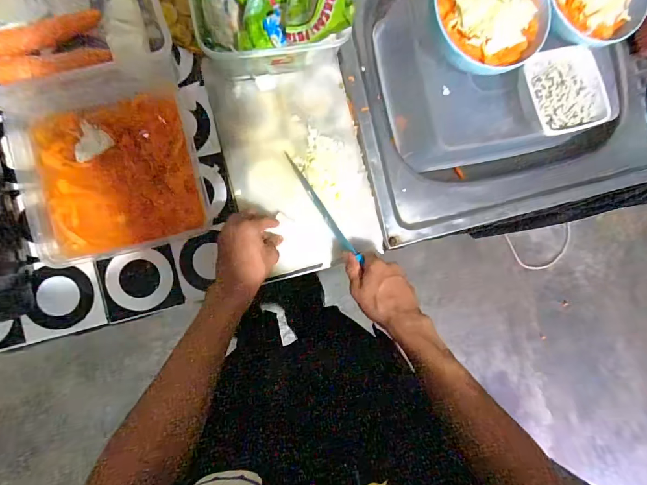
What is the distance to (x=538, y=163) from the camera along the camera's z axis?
65.9 centimetres

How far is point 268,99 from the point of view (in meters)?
0.525

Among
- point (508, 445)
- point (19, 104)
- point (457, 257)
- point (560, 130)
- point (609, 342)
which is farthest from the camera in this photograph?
point (609, 342)

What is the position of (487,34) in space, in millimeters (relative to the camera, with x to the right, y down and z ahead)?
(210, -267, 462)

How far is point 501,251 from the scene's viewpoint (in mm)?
1457

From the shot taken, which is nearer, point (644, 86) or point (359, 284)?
point (359, 284)

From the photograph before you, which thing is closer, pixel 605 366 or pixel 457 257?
pixel 457 257

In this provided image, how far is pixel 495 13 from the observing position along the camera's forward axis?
45.4 centimetres

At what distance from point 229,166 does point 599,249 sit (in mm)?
1639

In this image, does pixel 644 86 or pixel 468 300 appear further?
pixel 468 300

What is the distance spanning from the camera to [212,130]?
20.22 inches

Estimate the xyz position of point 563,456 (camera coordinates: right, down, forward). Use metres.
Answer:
(0.987, 0.882, 1.488)

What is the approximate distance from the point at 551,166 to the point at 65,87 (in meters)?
0.763

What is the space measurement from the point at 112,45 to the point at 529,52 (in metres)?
0.543

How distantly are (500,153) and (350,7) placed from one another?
1.351ft

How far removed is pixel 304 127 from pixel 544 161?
1.473 ft

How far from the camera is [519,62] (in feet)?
1.627

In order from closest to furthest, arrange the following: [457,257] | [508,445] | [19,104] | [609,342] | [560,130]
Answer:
[508,445]
[19,104]
[560,130]
[457,257]
[609,342]

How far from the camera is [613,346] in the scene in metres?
1.615

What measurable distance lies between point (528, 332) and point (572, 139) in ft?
3.622

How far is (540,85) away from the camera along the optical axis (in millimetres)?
510

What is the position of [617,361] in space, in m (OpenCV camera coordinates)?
(1.336, 0.541, 1.644)

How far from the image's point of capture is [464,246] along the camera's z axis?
4.703ft
